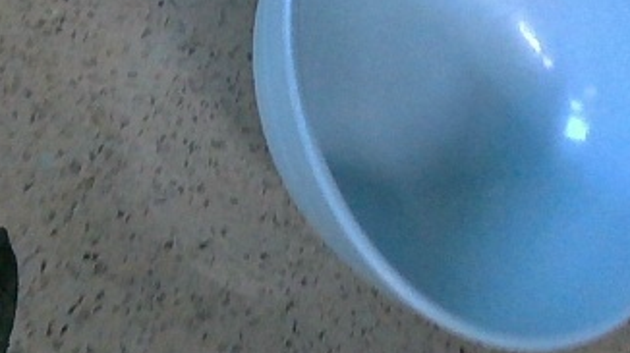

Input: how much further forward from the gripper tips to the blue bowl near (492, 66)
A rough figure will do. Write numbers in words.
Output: Thirteen centimetres.
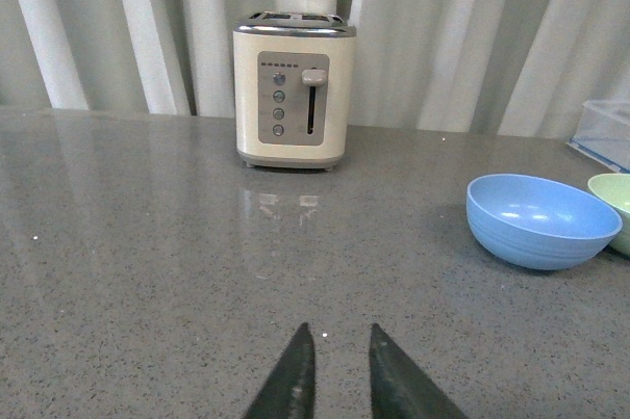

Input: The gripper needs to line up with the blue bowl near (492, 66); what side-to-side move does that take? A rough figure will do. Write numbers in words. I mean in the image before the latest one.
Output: Right by six centimetres.
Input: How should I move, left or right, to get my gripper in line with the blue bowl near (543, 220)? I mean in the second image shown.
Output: Right.
